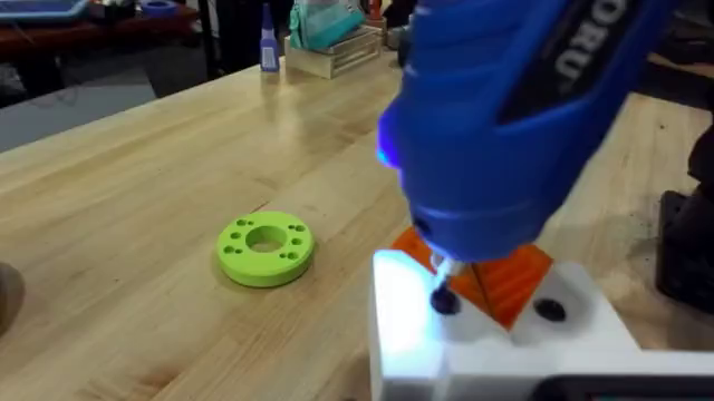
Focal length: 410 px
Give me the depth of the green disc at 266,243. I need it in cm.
40 cm
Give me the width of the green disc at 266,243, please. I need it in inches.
3 in
